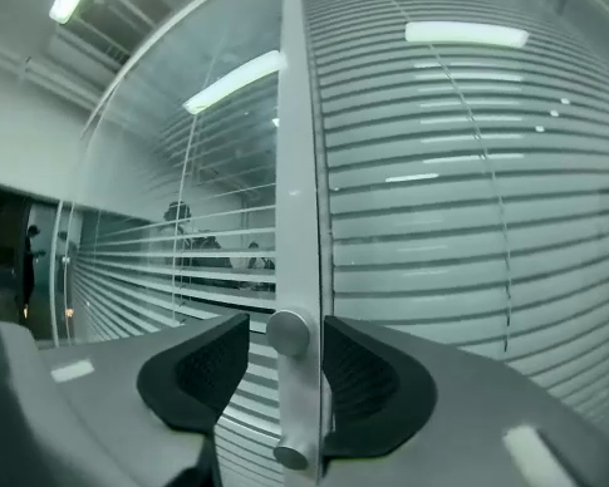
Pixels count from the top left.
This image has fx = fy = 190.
> Estimate the true distance between the spot at (310, 158) and the spot at (161, 300). Roughly is fine.
~28 centimeters
> Estimate the true distance between the frame post seen at (296, 139) and the spot at (231, 65). Roughly is fine.
~28 centimeters
> Estimate the true distance between the spot at (347, 339) and the spot at (328, 59). Roughly is fine.
~28 centimeters
> Estimate the true distance between the spot at (291, 214) and the spot at (301, 246). Roughly is fine.
~3 centimeters
> Let me know the depth of the frame post seen at (296, 139). Roughly is fine.
~15 centimeters
> The spot at (301, 246): more than 8 centimeters from the lens or not?
yes
> Depth of the spot at (231, 65) from the viewer? Roughly is fine.
~25 centimeters
> Quick one: depth of the spot at (161, 300)? Roughly is fine.
~23 centimeters
